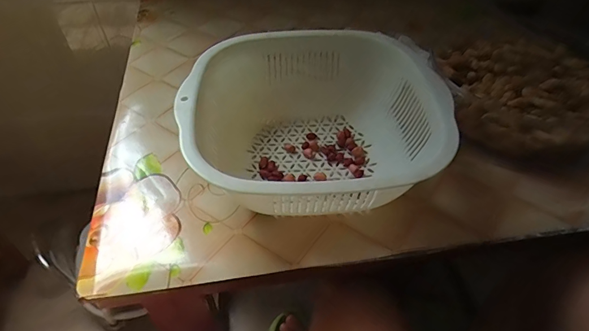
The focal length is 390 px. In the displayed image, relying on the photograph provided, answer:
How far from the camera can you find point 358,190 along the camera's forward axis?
311 mm

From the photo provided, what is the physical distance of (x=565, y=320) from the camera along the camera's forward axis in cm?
45.9

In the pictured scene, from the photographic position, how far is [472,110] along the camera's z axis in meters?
0.469

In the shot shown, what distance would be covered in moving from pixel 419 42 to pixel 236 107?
14.89 inches

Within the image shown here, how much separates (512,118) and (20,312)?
114.4cm

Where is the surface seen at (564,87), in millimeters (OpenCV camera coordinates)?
(354, -102, 504)

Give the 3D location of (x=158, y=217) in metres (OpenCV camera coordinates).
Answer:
(-0.148, 0.057, 0.419)

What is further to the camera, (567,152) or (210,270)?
(567,152)

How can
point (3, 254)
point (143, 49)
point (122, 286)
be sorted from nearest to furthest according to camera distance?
point (122, 286)
point (143, 49)
point (3, 254)

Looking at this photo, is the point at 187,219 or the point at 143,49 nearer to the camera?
the point at 187,219

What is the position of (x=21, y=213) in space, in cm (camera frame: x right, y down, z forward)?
(-75.2, 13.3, 106.2)

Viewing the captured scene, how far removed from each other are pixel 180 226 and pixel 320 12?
1.792 ft

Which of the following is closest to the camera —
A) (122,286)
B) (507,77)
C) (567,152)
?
(122,286)

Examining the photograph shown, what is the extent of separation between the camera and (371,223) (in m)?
0.411

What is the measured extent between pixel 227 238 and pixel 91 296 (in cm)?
13.4

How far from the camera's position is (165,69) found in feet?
1.984

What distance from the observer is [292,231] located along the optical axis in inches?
15.94

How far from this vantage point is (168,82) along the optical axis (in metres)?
0.588

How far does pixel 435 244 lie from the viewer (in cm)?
39.6

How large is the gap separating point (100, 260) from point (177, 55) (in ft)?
1.196

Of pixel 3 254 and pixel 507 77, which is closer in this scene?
pixel 507 77

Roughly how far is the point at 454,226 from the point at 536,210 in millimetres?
106

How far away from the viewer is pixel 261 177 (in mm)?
450
